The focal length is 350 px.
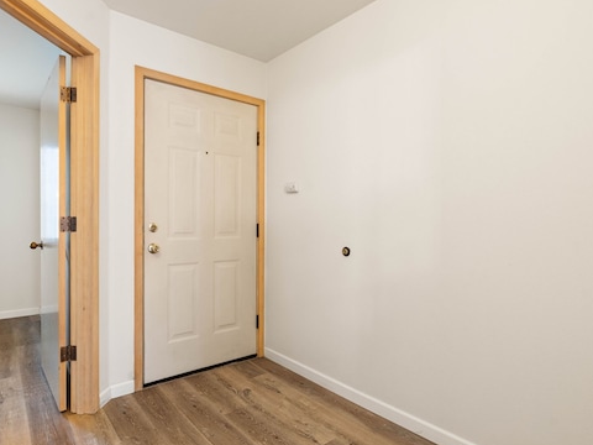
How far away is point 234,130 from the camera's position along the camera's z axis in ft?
8.90

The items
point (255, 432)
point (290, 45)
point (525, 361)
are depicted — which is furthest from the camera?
point (290, 45)

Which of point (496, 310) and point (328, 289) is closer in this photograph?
point (496, 310)

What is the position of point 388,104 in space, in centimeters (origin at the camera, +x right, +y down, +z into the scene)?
(52, -67, 202)

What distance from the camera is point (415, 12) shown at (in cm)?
190

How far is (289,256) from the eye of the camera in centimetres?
267

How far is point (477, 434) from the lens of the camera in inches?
65.7

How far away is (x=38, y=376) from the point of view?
2399 millimetres

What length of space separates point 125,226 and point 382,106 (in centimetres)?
175

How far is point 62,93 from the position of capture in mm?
1916

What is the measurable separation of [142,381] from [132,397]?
0.40ft

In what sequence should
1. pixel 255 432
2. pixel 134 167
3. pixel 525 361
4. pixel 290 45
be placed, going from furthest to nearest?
pixel 290 45 → pixel 134 167 → pixel 255 432 → pixel 525 361

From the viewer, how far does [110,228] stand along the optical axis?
2.11 metres

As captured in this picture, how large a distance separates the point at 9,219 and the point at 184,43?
3094 mm

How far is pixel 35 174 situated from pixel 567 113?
484 cm

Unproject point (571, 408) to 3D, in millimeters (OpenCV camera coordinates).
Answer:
(1062, 723, 1418)

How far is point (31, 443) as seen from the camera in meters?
1.66

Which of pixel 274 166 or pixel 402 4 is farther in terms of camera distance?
pixel 274 166

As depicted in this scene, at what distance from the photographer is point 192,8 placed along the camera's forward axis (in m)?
2.10

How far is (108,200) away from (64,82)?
2.34 feet

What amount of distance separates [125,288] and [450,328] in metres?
1.91

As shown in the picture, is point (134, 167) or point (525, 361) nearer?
point (525, 361)

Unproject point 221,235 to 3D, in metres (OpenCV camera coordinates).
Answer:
(-0.59, 0.10, 2.67)
